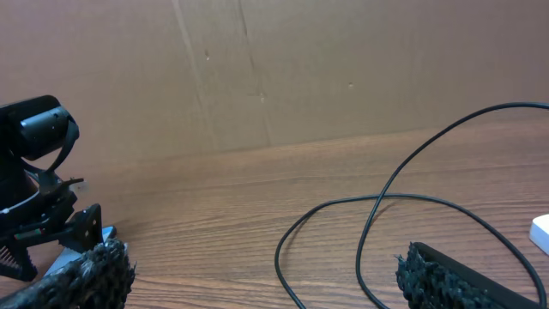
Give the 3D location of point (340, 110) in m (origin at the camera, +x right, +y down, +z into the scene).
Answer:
(0.146, -0.091, 0.590)

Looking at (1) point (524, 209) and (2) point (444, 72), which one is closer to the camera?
(1) point (524, 209)

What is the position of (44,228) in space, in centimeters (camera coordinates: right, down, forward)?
(-26.5, 8.8, 32.1)

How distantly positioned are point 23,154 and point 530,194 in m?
0.625

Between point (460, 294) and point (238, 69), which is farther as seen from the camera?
point (238, 69)

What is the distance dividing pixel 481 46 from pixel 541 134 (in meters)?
0.178

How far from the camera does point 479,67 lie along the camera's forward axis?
503 mm

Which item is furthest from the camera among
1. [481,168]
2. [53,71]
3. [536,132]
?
[53,71]

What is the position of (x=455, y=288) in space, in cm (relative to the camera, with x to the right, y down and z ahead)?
(4.7, 3.5, 7.0)

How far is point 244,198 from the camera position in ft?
1.575

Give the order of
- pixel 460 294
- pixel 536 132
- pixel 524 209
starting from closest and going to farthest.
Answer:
pixel 460 294
pixel 524 209
pixel 536 132

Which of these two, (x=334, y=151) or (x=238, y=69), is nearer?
(x=334, y=151)

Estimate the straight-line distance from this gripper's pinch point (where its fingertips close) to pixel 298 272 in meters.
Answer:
0.248

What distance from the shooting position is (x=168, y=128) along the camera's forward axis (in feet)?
2.280

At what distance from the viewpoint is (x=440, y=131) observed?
0.533 metres

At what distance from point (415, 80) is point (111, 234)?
614mm

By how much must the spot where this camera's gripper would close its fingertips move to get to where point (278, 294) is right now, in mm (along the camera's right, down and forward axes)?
(7, 117, 203)

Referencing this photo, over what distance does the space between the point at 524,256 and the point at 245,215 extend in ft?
1.096

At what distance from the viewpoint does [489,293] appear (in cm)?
6.1

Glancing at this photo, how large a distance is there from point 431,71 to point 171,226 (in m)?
0.545

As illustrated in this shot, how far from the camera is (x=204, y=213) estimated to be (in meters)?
0.465

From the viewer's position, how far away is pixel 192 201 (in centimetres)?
50.8

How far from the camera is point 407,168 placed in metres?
0.457

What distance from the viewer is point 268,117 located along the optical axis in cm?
63.1

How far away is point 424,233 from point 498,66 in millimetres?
378

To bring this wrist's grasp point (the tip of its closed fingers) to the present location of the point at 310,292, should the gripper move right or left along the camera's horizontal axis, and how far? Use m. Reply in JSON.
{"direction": "right", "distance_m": 0.041}

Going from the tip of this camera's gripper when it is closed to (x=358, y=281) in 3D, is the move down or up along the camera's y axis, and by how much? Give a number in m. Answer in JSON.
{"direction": "down", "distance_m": 0.100}
